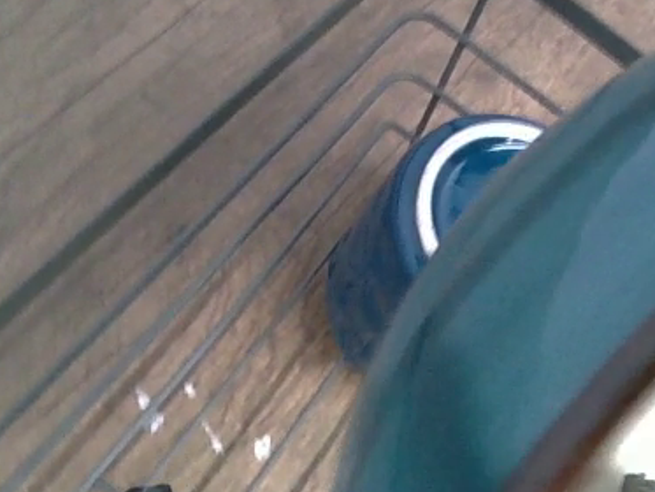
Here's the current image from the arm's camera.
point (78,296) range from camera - 0.281 metres.
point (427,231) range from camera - 0.200 metres.
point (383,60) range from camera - 0.362 metres.
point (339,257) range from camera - 0.265 metres.
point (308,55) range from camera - 0.353 metres.
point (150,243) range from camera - 0.296 metres.
